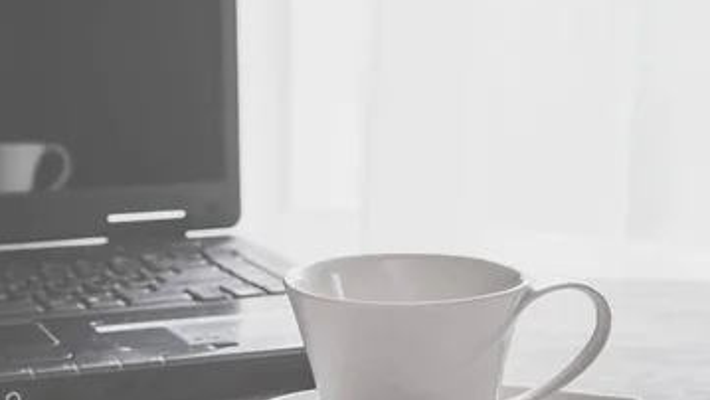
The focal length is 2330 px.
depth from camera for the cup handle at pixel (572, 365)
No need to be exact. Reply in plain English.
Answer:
The cup handle at pixel (572, 365) appears at a camera distance of 84 centimetres.
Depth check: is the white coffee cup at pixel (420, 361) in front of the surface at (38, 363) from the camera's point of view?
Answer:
yep
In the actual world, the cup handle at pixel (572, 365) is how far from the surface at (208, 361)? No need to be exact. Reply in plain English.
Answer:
The Euclidean distance from the cup handle at pixel (572, 365) to the surface at (208, 361) measures 18 centimetres.
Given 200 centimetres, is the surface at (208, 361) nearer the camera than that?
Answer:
yep
